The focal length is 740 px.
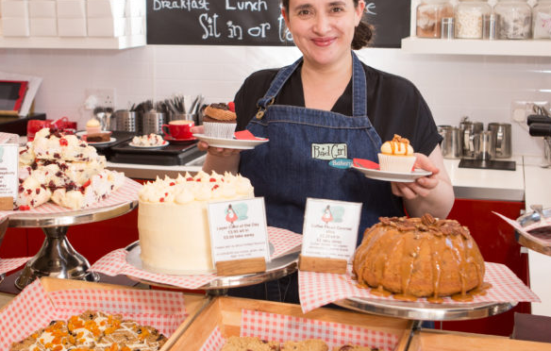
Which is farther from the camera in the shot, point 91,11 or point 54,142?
point 91,11

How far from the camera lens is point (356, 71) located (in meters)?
2.45

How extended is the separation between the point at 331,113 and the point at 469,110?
2.26 m

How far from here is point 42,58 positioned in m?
5.08

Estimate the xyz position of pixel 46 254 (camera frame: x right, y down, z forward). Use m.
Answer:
(-0.69, 0.24, 2.25)

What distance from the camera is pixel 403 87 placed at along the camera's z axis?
8.10 ft

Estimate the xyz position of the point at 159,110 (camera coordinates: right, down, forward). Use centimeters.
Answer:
(-74, -41, 473)

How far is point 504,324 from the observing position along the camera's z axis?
11.5 ft

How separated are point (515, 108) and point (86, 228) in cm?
257

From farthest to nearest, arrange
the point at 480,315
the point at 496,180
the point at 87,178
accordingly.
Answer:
the point at 496,180
the point at 87,178
the point at 480,315

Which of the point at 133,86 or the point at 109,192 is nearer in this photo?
the point at 109,192

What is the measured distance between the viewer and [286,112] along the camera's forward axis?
2426 millimetres

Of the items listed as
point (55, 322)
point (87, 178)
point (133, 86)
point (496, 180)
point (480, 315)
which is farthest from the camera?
point (133, 86)

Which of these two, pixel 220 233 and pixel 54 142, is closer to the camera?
pixel 220 233

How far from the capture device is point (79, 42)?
4550 millimetres

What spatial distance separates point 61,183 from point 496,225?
2322 mm

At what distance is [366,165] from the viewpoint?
1.89 metres

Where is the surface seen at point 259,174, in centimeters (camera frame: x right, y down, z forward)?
(-5, -1, 243)

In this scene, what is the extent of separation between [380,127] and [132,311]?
1020 millimetres

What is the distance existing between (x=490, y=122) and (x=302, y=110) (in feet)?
7.61

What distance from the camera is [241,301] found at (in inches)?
70.4

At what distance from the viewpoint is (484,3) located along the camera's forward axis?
4.00m

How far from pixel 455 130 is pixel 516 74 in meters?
0.49
